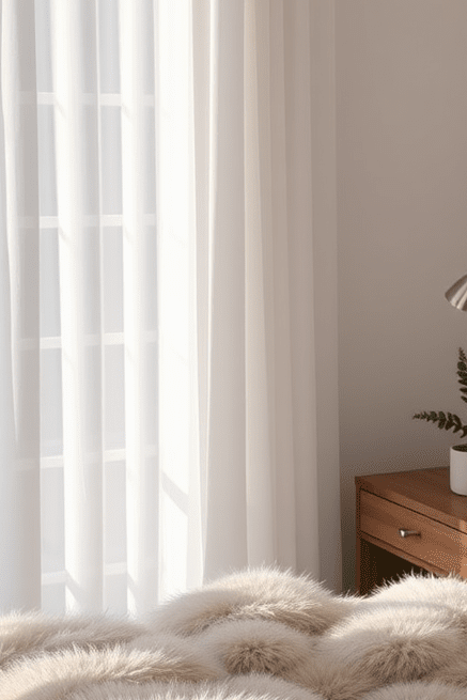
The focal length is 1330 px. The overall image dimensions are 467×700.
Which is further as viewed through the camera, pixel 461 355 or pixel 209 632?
pixel 461 355

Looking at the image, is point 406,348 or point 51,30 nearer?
point 51,30

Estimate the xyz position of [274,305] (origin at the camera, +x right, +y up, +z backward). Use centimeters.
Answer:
(10, 11, -328)

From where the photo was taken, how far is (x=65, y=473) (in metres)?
3.13

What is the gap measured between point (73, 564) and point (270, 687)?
4.77ft

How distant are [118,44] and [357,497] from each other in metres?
1.31

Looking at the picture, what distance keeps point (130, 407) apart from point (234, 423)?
252 millimetres

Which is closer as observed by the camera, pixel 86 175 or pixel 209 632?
pixel 209 632

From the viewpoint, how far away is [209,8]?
319 centimetres

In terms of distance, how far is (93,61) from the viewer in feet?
10.1

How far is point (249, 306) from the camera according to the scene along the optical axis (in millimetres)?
3239

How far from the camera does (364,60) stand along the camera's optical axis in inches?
139

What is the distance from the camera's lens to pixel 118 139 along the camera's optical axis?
10.5 ft

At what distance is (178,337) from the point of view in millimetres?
3281

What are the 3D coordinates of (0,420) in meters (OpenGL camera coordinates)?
(-0.52, -0.16, -3.02)

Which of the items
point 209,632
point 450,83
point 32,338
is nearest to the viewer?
point 209,632

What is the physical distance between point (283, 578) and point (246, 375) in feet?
3.46

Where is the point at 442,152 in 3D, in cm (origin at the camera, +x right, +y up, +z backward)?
(58, 55, -364)

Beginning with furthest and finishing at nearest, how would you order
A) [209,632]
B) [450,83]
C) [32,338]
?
1. [450,83]
2. [32,338]
3. [209,632]

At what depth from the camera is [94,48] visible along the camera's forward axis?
309 centimetres

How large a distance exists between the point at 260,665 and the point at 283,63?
176 centimetres

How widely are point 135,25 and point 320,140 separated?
0.54 metres

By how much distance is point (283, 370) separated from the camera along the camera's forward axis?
3.28 meters
